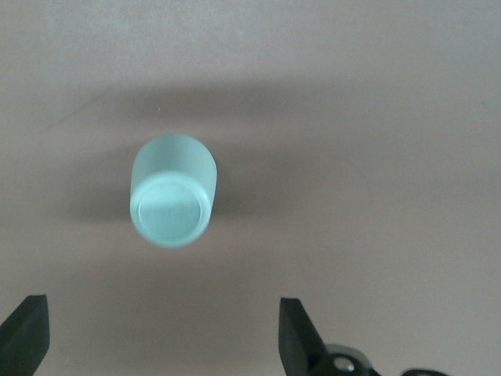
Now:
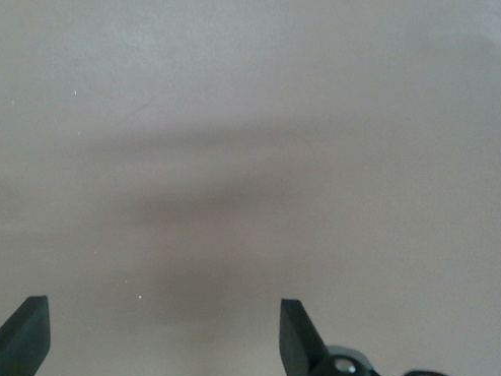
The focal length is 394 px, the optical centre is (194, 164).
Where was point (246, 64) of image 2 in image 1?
[271, 36]
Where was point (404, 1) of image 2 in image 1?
out of view
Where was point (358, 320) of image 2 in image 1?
out of view
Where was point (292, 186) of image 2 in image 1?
[330, 240]
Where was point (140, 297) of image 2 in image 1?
out of view
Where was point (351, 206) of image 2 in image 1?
[419, 274]
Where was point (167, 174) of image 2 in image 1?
[130, 211]
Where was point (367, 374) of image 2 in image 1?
on the gripper
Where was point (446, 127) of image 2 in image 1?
out of view
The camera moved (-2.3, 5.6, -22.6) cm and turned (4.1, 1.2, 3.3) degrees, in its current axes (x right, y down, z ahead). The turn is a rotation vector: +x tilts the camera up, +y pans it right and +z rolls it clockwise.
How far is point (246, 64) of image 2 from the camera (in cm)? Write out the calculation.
Match in image 1: (271, 36)
Lens distortion: small
Corrected for the turn = (271, 36) rotated by (-4.1, -1.2, -3.3) degrees = (254, 63)
Parallax in x = 254 - 246 = 8 px, too small to triangulate
Depth ≈ 55.0 cm
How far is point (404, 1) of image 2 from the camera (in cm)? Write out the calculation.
Match in image 1: out of view, so can't triangulate
Depth ≈ 54.2 cm
